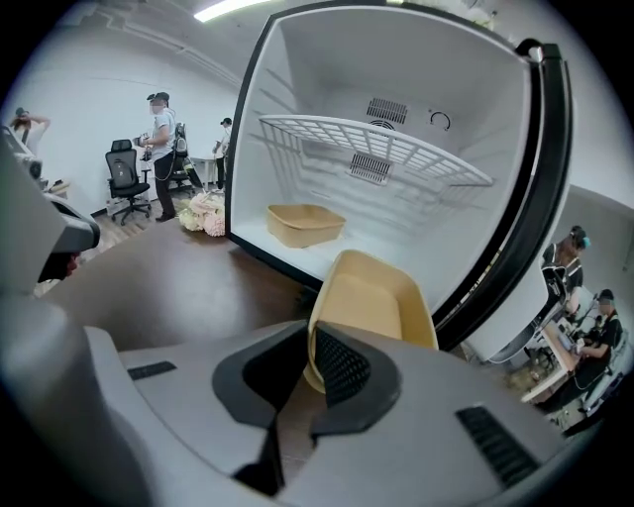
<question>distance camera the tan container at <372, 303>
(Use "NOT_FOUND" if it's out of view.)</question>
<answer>6.7in</answer>
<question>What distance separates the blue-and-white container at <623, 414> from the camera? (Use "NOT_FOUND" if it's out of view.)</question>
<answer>NOT_FOUND</answer>
